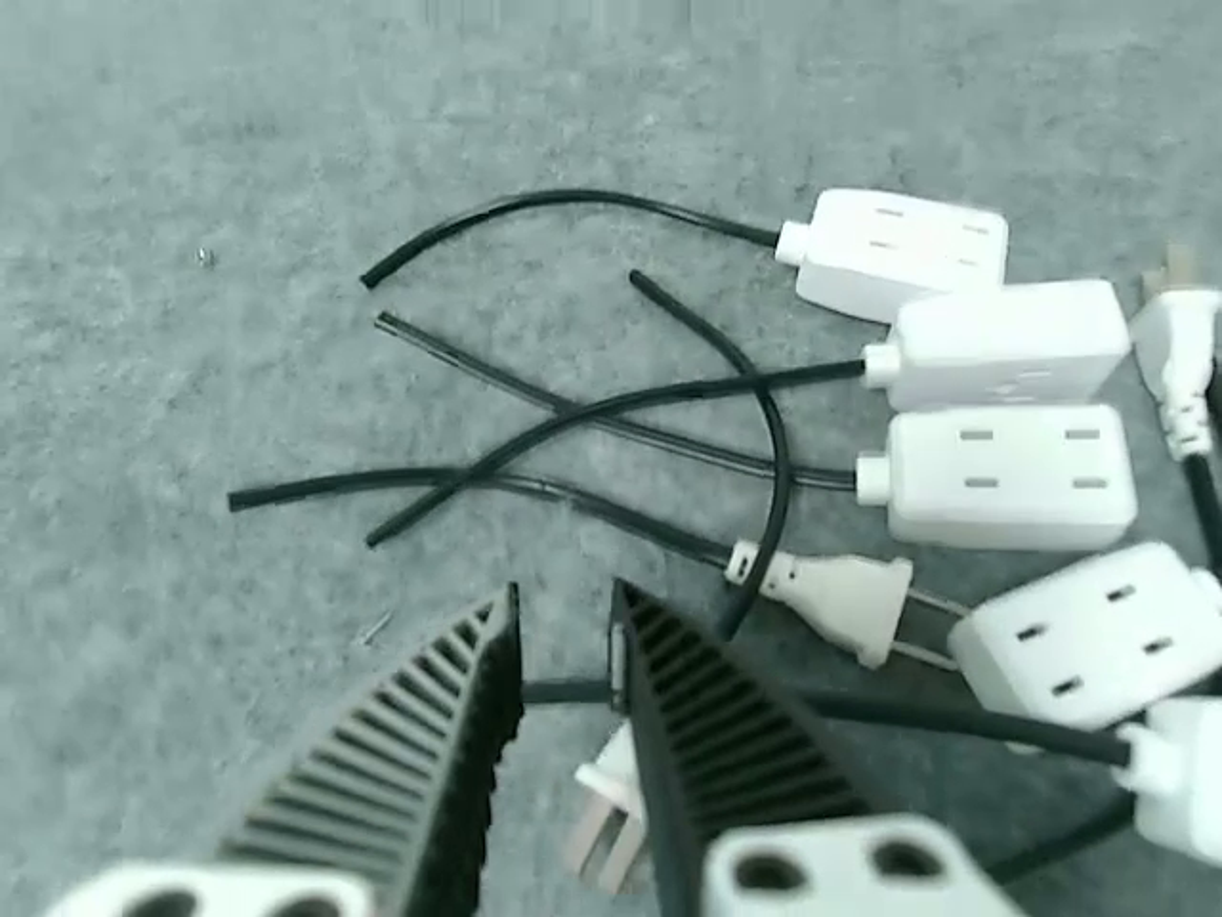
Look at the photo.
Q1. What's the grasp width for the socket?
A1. 1.1 inches

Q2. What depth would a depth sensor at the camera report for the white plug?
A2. 6.2 inches

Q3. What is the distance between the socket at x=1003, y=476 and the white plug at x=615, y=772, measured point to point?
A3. 3.7 inches

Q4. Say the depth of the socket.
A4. 6.8 inches

